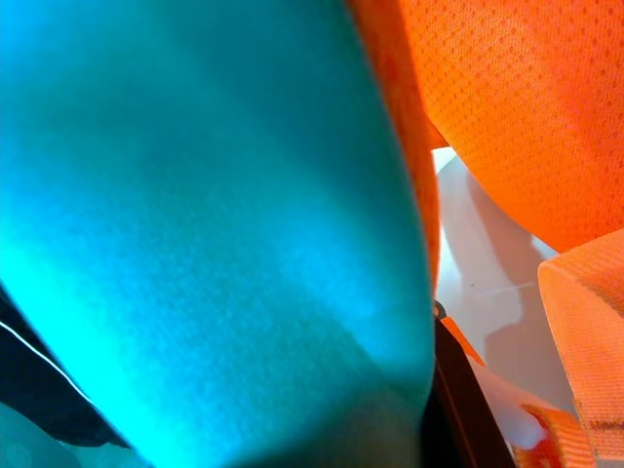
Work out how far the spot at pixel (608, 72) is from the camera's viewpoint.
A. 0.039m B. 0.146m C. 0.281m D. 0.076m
B
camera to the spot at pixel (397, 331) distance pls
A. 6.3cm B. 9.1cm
A
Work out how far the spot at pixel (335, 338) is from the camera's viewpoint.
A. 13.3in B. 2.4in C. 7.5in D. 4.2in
B
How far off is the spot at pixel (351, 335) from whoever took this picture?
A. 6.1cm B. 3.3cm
A
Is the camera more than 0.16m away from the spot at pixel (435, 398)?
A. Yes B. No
B
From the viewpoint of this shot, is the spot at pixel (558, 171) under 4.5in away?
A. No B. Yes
A
